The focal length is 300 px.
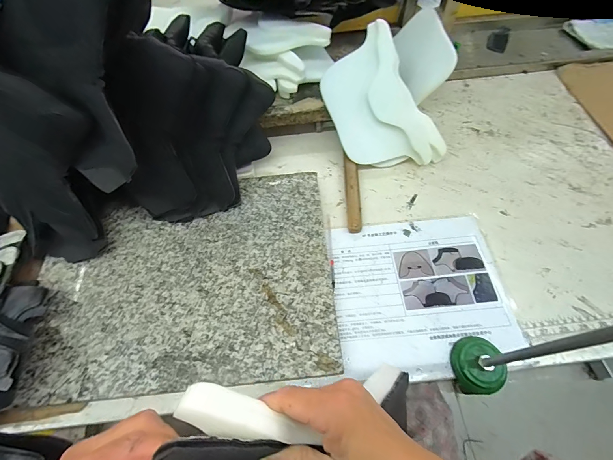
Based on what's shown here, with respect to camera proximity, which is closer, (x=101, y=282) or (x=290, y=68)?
(x=101, y=282)

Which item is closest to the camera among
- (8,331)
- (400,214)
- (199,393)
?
(199,393)

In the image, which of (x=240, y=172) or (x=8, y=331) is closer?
(x=8, y=331)

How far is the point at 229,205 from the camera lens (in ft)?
1.464

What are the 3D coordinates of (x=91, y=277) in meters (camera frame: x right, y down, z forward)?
(-0.290, 0.065, 0.407)

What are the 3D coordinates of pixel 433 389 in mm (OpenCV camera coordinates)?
(211, 264, 501)

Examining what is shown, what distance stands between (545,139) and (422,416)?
510mm

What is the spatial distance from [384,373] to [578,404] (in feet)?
3.462

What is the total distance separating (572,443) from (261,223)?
112.2cm

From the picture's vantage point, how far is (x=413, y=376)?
359 mm

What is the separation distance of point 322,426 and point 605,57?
2.865 feet

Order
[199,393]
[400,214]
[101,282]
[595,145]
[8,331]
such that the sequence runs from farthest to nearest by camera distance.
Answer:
[595,145]
[400,214]
[101,282]
[8,331]
[199,393]

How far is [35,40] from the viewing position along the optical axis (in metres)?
0.295

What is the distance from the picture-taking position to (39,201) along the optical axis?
39.7cm

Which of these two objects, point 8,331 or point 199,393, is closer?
point 199,393

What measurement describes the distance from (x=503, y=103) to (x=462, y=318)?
44.2cm

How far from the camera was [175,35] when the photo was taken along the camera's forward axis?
451mm

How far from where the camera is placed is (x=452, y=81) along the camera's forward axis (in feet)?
2.003

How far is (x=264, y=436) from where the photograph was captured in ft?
0.644

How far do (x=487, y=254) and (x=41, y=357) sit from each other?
0.589 meters

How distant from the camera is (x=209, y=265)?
411 mm

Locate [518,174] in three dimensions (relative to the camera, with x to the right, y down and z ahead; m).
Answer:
(0.351, -0.091, 0.500)

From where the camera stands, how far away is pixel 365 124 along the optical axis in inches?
19.24
